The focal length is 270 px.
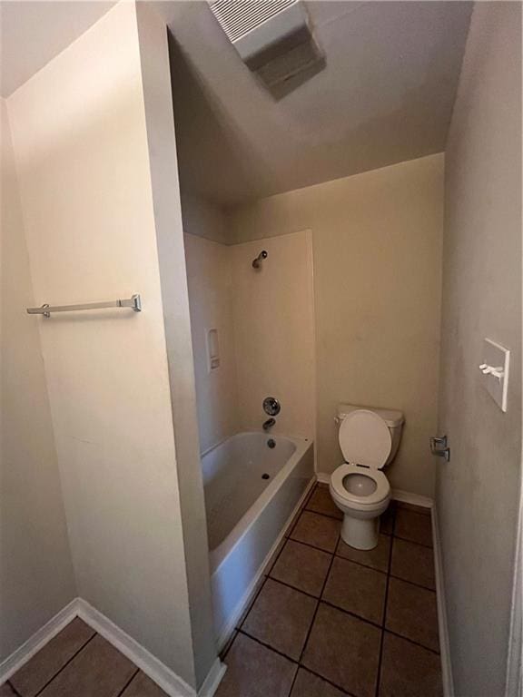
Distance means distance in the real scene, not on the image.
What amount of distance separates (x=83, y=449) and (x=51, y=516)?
17.2 inches

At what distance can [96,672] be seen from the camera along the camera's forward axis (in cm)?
113

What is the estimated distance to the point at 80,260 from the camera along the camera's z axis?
1.00 metres

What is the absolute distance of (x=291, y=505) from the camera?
1926 millimetres

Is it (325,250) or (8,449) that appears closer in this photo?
(8,449)

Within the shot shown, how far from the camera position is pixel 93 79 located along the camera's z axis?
842 millimetres

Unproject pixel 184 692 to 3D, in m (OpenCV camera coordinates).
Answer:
(-0.30, 1.33, 1.03)

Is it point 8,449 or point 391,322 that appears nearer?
point 8,449

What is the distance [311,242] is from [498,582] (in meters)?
2.02

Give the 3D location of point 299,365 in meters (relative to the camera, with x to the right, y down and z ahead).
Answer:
(0.32, 0.14, 2.28)

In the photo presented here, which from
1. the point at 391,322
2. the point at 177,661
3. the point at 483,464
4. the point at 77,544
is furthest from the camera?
the point at 391,322

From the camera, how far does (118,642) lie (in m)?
1.23

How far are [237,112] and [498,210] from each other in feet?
3.83

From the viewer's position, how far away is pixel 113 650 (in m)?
1.21

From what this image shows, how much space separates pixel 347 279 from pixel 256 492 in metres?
1.82

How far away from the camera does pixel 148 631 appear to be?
1.11 m

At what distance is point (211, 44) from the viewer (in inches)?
35.6

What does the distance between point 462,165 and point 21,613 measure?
269cm

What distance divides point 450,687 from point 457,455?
2.76 ft

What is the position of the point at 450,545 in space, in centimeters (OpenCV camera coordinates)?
(82, 85, 115)

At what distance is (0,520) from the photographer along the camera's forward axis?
3.65 ft

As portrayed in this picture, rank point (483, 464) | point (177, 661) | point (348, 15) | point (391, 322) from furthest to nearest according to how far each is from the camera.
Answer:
point (391, 322)
point (177, 661)
point (348, 15)
point (483, 464)

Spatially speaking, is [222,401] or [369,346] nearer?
[369,346]
